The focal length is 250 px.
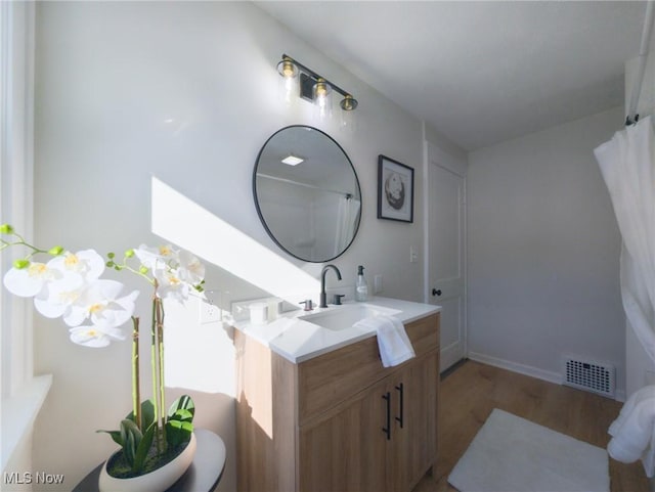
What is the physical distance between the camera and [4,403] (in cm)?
60

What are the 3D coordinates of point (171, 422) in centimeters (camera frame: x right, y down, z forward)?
(-44, 50, 70)

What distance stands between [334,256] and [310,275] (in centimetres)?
20

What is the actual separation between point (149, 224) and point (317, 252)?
79 centimetres

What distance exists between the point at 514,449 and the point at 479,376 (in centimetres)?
93

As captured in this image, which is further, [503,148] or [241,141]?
[503,148]

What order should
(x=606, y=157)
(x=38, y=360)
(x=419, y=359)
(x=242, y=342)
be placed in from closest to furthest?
1. (x=38, y=360)
2. (x=242, y=342)
3. (x=419, y=359)
4. (x=606, y=157)

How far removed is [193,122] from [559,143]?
9.81ft

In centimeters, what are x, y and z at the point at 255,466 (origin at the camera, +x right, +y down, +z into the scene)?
(-27, 84, 95)

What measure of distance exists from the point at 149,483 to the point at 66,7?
4.59 ft

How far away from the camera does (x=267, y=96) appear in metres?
1.23

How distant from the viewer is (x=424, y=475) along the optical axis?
1.36m

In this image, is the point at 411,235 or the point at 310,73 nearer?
the point at 310,73

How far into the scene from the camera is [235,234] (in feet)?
3.65

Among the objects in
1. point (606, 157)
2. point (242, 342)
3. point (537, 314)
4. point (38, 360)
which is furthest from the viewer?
point (537, 314)

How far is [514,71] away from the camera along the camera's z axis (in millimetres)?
1613

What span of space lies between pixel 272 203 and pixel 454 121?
1957 millimetres

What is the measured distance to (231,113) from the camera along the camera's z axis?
1.12m

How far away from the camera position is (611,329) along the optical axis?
6.71 ft

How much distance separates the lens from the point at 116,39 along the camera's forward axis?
873 millimetres

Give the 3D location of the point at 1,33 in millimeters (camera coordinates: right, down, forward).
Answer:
(-820, -535, 627)

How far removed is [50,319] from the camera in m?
0.74

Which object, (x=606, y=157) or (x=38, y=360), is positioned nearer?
(x=38, y=360)
